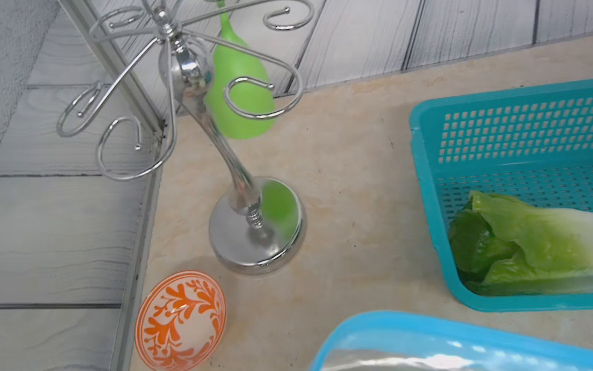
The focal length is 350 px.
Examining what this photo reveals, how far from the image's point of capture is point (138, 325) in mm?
401

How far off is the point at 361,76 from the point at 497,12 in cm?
23.8

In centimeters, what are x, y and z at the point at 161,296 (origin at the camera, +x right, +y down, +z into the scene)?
(-17.2, 13.3, 43.1)

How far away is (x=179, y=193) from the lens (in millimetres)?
563

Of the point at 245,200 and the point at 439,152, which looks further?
the point at 439,152

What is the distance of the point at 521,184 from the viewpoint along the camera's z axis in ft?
1.59

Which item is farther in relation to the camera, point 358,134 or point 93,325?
point 358,134

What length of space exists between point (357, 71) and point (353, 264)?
1.166 ft

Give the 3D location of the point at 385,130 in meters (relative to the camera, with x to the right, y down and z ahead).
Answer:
(0.145, -0.082, 0.572)

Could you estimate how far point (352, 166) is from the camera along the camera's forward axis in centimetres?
54.2

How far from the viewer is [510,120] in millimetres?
457

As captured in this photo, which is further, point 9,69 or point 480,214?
point 9,69

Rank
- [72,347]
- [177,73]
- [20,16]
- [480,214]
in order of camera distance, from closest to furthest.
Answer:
[177,73] < [480,214] < [72,347] < [20,16]

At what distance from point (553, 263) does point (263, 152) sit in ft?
1.33

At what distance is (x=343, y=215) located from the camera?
1.637 ft

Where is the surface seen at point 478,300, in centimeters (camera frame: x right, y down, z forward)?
(16.3, 9.8, 31.8)

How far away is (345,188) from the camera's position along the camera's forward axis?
0.52 meters

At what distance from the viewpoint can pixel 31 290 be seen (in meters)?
0.39

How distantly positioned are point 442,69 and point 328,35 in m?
0.21

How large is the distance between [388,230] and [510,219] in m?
0.15

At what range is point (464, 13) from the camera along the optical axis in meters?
0.60

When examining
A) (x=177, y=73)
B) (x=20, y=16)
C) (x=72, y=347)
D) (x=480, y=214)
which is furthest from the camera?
(x=20, y=16)

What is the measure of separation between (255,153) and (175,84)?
30.0 centimetres
